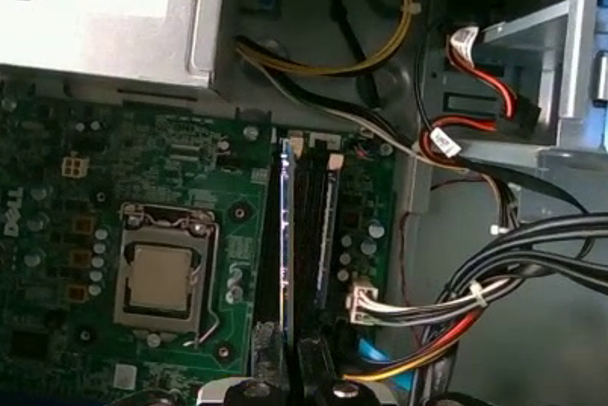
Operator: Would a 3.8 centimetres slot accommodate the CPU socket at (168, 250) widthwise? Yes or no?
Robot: no
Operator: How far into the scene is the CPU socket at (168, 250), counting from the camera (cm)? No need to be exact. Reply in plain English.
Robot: The estimated depth of the CPU socket at (168, 250) from the camera is 32 centimetres.
